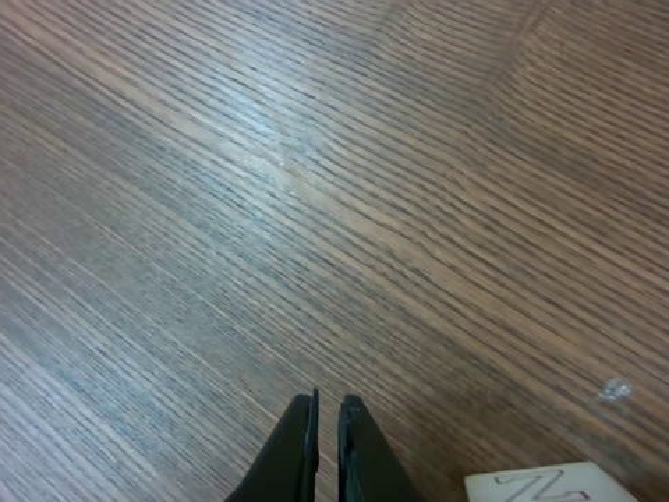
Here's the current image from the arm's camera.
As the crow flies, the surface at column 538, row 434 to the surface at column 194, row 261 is 0.11 m.
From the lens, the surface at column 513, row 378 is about 0.12 m away.
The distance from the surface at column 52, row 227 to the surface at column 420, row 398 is 0.13 m.
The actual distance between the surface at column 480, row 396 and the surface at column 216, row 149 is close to 0.11 m.
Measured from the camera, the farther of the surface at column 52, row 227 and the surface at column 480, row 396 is the surface at column 52, row 227.
